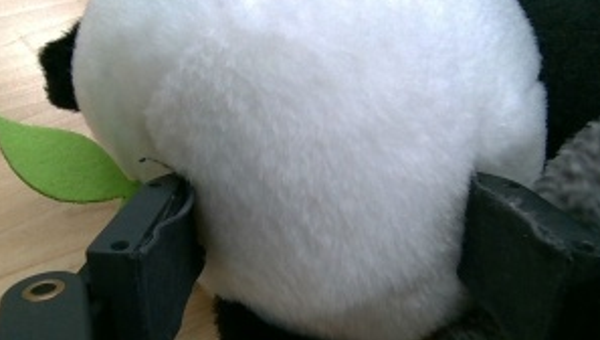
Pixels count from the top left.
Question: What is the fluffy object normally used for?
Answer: Cuddling and play

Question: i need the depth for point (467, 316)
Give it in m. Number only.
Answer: 0.097

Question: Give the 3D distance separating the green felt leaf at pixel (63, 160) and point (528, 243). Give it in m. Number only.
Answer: 0.166

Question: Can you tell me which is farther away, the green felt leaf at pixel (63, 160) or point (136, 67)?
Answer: green felt leaf at pixel (63, 160)

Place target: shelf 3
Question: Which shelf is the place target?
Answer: The place target is shelf 3.

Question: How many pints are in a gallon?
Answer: Eight pints

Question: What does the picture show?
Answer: A robot gripper's dark jaws are on either side of a fluffy white and black plush toy, with a green leaf to the left.

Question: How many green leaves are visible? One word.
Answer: One

